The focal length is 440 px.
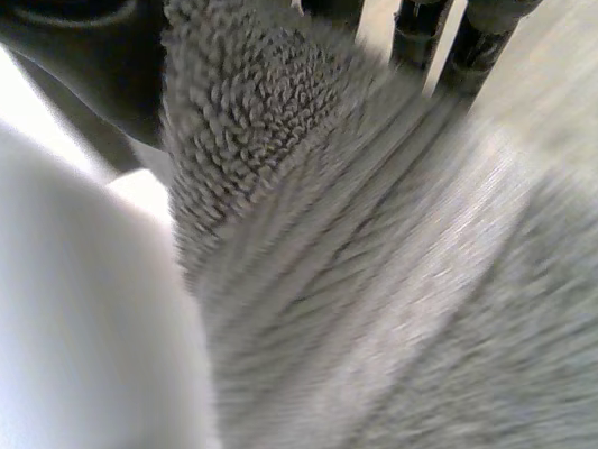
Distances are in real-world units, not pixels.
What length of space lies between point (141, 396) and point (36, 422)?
99mm

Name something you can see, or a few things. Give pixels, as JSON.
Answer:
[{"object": "towel", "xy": [368, 292]}]

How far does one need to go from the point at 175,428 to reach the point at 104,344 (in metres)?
0.108

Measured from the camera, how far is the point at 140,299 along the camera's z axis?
505 mm

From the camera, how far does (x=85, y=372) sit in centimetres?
39.5

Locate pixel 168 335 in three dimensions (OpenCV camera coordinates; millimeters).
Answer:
(-149, 126, 499)

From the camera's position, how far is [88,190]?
0.554m

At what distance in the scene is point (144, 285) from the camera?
0.523 meters

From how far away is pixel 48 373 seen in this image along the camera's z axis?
37.0 cm

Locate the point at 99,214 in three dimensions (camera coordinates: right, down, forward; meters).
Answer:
(-0.249, -0.012, 0.538)

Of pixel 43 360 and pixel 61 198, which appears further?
pixel 61 198

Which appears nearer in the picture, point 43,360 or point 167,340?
point 43,360

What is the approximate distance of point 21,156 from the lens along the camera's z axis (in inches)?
20.10

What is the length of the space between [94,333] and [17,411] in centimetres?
10.1

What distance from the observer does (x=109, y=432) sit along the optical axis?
374mm

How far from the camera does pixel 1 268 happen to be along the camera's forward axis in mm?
400

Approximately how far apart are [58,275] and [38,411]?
140mm
